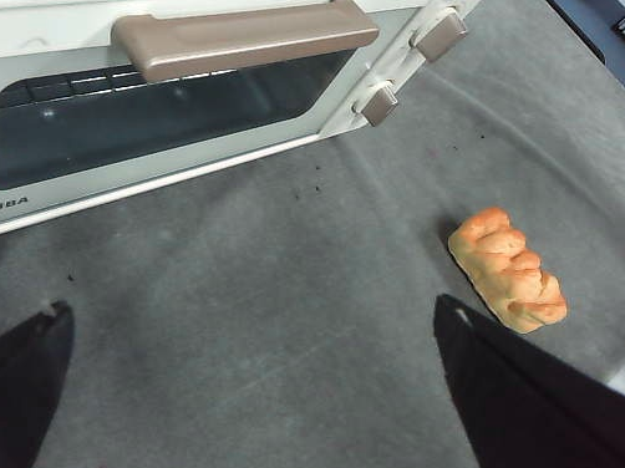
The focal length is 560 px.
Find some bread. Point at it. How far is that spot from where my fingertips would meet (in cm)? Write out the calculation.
Where the fingertips would meet: at (260, 314), depth: about 12.3 cm
Bread: at (522, 293), depth: about 45.1 cm
Ahead = object depth - fingertip depth = 45.1 - 12.3 = 32.8 cm
Right of the fingertips: about 21.0 cm
Down from the fingertips: about 6.1 cm
Distance = sqrt(ahead^2 + right^2 + down^2) = sqrt(32.8^2 + 21.0^2 + 6.1^2) = 39.4 cm
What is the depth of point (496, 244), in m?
0.469
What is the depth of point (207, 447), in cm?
33.1
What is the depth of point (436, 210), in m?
0.525
